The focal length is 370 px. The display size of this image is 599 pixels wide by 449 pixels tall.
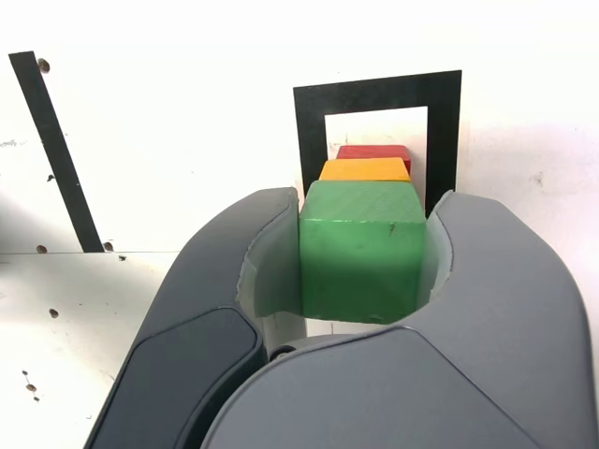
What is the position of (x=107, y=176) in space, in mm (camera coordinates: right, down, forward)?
(-139, -36, 267)

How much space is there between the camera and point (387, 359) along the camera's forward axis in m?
0.058

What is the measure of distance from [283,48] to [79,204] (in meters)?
0.195

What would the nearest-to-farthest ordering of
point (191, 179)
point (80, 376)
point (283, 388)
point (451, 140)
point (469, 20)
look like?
point (283, 388) → point (469, 20) → point (451, 140) → point (191, 179) → point (80, 376)

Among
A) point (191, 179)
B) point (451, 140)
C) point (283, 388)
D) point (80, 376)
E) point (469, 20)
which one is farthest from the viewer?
point (80, 376)

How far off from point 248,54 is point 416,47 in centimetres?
9.7

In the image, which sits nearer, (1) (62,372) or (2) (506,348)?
(2) (506,348)

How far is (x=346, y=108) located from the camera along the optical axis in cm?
22.3

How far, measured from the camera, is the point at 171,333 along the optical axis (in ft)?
0.234

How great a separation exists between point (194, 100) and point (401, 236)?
18.1cm

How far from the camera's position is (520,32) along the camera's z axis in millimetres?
194

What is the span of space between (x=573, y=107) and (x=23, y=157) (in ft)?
1.207

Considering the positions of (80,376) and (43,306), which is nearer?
(43,306)

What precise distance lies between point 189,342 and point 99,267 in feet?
0.897

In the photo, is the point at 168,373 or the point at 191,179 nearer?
the point at 168,373

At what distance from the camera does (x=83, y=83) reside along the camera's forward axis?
24.3 cm

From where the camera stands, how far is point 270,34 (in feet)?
0.699

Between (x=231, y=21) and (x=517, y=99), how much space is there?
0.171 metres

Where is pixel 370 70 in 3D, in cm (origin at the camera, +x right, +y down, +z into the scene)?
(4.3, -9.0, 21.2)

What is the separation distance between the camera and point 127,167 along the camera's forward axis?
0.262m

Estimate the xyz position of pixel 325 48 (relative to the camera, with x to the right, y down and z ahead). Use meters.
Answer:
(0.017, -0.103, 0.211)

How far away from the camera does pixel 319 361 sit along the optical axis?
0.193ft

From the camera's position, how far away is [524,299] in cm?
6.6
